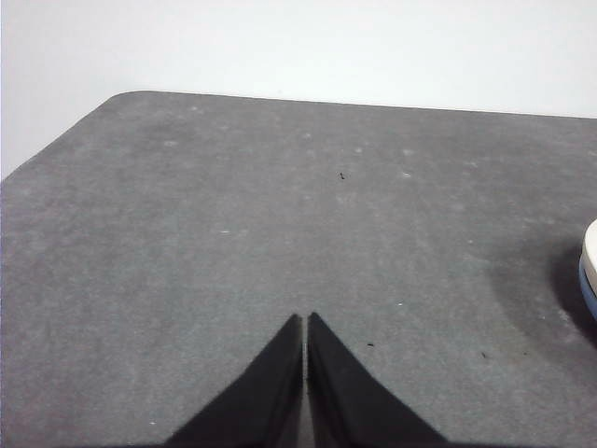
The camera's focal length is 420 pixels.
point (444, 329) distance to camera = 0.288 meters
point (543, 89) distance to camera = 0.694 meters
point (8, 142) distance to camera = 0.715 meters
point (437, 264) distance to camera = 0.348 meters
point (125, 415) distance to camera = 0.221 meters
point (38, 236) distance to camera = 0.343 meters
